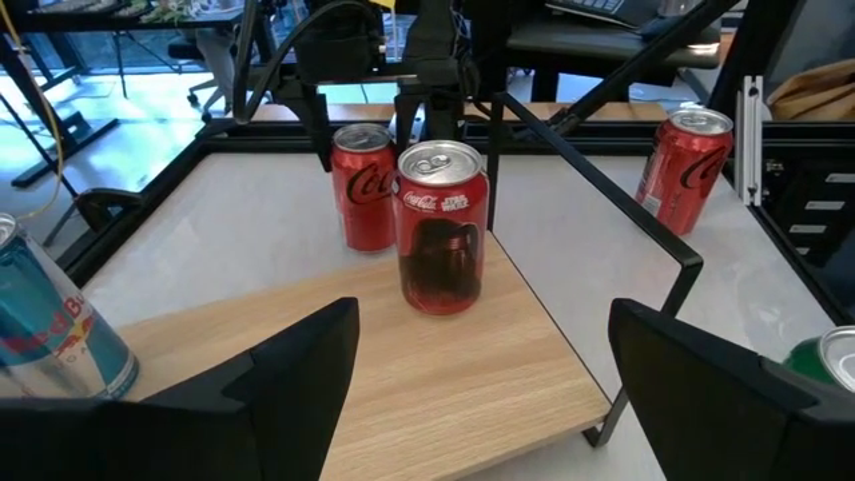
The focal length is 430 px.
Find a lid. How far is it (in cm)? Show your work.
Pixel: (441, 162)
Endpoints: (398, 163), (481, 163)
Size in the image = 481 − 398 = 83 px
Physical size ≈ 5.4 cm
Depth = focal length × physical size ÷ size in the image = 430 × 5.4 ÷ 83 = 28.0 cm
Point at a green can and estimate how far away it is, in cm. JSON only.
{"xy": [820, 358], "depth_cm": 20.9}
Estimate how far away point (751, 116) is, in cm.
51.0
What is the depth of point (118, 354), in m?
0.287
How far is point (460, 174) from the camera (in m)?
0.270
